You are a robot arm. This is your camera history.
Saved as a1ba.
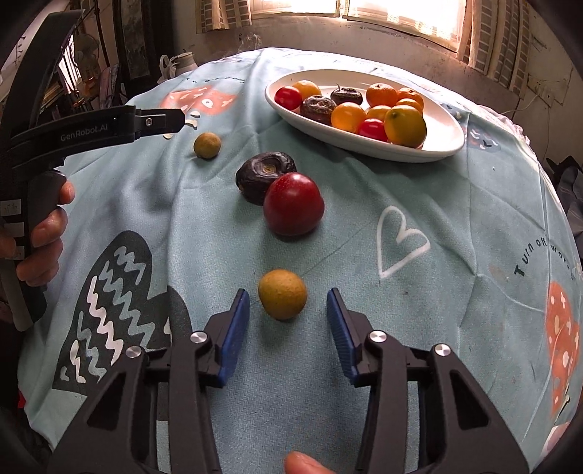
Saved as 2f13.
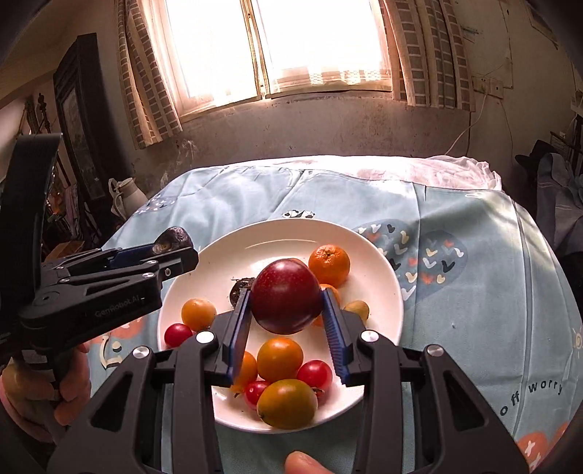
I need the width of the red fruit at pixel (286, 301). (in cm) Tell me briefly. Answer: Around 3.8 centimeters, I'd say.
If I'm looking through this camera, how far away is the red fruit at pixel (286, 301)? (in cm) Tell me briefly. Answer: Looks like 10.3 centimeters.
